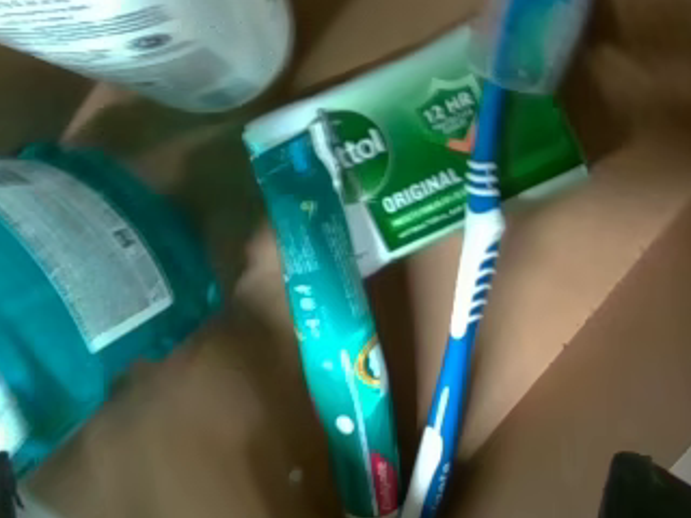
<question>Were the wrist camera rolled upside down about its lens axis, would the toothpaste tube at [333, 346] show up to the right or left of the toothbrush at [473, 260]? Return JSON.</question>
<answer>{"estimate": "right"}</answer>
<question>If the items were numbered upward starting from the bottom of the picture, which of the toothpaste tube at [333, 346] or the toothbrush at [473, 260] gets the smaller number? Return JSON.</question>
<answer>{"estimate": "the toothpaste tube"}</answer>
<question>If you convert top-origin pixel y to y-up coordinates using y' = height - y, which has the larger y', the toothpaste tube at [333, 346] or the toothbrush at [473, 260]? Return JSON.</question>
<answer>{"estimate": "the toothbrush"}</answer>
<question>Sweeping across the picture rightward, which of the toothbrush at [473, 260] or the toothpaste tube at [333, 346] gets touched first? Return JSON.</question>
<answer>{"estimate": "the toothpaste tube"}</answer>
